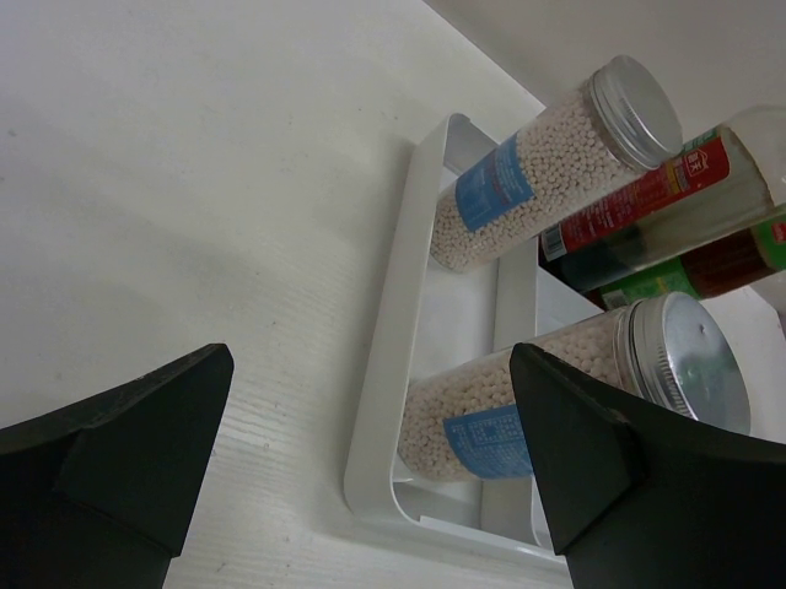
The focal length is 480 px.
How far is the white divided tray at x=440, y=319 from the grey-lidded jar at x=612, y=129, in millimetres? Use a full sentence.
The straight-line distance between the white divided tray at x=440, y=319 and the grey-lidded jar at x=612, y=129 is 148 mm.
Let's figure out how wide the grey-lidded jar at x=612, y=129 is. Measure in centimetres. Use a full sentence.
The grey-lidded jar at x=612, y=129 measures 5.3 cm across.
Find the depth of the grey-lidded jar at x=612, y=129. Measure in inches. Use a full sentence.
Looking through the camera, the grey-lidded jar at x=612, y=129 is about 8.8 in away.
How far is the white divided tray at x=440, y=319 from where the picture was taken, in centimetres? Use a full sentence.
The white divided tray at x=440, y=319 appears at a camera distance of 31.4 cm.
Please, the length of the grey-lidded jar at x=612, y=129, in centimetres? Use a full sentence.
Based on the photo, the length of the grey-lidded jar at x=612, y=129 is estimated at 15.8 cm.
